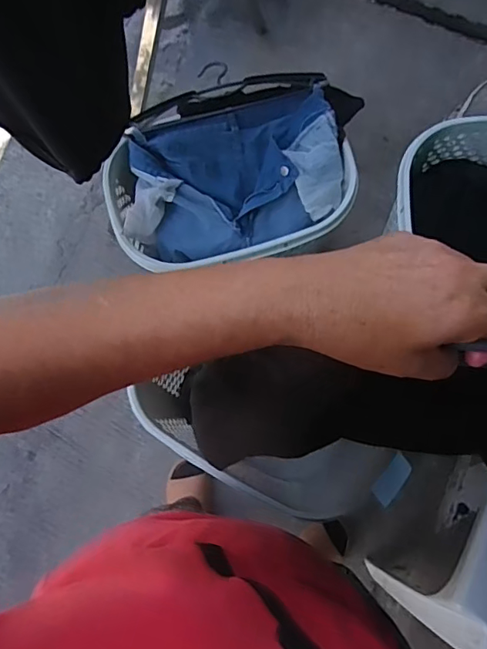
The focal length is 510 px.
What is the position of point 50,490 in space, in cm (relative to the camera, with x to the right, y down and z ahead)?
(-44.8, 38.5, 119.2)

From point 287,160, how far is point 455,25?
91.4 centimetres

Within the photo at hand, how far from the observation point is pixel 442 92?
134.7 cm

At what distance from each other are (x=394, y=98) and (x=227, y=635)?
1.422 m

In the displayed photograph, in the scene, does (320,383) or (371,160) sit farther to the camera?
(371,160)

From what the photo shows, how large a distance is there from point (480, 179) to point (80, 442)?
104.1cm

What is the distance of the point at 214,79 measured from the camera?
99.9 cm

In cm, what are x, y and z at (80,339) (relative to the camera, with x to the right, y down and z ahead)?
(-7.7, 0.7, 24.2)

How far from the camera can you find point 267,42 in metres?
1.469

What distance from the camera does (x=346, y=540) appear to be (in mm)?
1134

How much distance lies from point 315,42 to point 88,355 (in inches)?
58.83

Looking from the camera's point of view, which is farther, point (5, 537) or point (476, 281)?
point (5, 537)

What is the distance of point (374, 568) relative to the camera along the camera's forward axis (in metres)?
1.115

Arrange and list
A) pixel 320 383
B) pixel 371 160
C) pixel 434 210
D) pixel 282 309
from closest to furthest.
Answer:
pixel 282 309
pixel 320 383
pixel 434 210
pixel 371 160

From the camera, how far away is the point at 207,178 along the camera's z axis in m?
0.948

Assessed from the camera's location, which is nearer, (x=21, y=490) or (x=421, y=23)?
(x=21, y=490)

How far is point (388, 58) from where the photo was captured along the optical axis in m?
1.428

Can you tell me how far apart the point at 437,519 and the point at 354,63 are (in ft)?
3.928

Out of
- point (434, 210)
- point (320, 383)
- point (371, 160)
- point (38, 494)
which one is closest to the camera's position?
point (320, 383)

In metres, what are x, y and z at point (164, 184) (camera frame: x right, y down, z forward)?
(-0.142, -0.252, 0.926)

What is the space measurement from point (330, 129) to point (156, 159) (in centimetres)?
32.3

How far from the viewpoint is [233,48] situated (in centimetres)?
145.9

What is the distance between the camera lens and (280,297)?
0.800 ft
